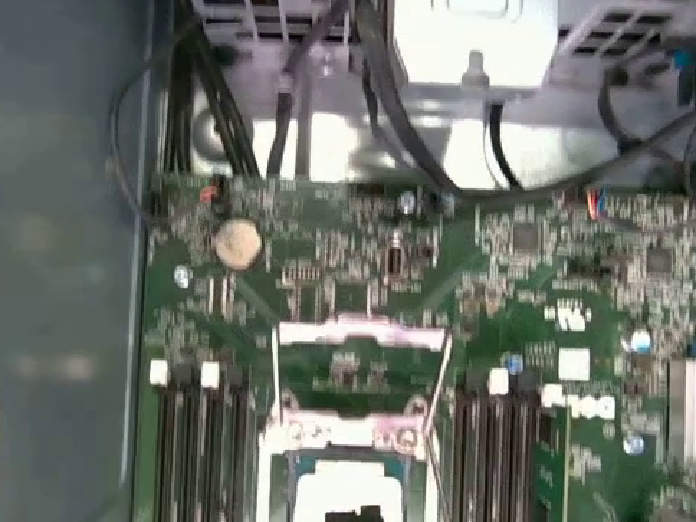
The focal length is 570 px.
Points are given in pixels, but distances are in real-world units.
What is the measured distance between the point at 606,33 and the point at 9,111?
0.23 metres

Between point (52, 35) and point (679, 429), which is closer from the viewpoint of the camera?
point (52, 35)

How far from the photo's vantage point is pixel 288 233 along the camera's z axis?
9.68 inches

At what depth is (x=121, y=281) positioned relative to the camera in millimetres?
222

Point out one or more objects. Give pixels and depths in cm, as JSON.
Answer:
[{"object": "thin silver frame-shaped cpu cover", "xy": [363, 330], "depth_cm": 23.8}]

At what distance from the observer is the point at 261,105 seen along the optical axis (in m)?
0.27

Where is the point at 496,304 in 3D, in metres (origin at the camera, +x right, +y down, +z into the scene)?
(0.063, 0.019, 0.246)

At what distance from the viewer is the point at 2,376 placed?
13.8cm

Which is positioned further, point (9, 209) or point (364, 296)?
point (364, 296)

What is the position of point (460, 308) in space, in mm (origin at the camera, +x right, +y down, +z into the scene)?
(48, 20, 245)

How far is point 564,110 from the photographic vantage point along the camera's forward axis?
0.27 m

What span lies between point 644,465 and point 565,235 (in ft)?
0.34

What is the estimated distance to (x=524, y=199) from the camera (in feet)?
0.80

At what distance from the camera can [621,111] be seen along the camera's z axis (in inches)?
10.74

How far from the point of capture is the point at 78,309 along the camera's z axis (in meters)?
0.18

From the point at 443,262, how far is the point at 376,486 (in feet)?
0.32

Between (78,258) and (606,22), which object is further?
(606,22)

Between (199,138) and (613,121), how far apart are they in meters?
0.18
